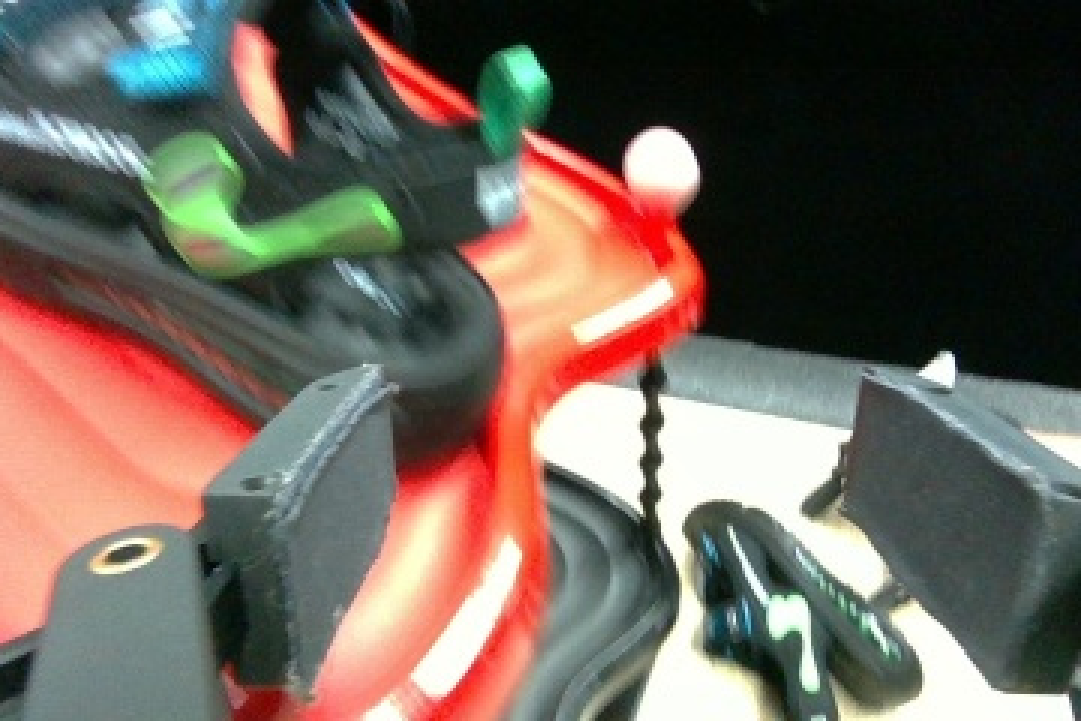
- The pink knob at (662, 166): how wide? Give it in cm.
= 3.2
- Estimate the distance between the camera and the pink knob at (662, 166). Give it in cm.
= 27.4
